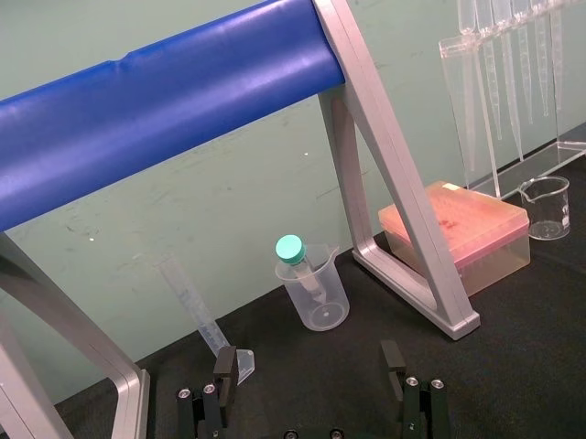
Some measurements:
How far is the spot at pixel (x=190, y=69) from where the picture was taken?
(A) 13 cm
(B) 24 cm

(B) 24 cm

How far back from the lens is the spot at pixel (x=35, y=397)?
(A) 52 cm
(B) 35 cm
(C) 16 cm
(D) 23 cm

(D) 23 cm

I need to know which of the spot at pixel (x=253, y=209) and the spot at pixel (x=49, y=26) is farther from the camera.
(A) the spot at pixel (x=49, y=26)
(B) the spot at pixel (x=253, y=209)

(B) the spot at pixel (x=253, y=209)

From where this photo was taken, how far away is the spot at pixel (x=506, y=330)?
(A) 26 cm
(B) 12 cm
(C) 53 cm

(A) 26 cm

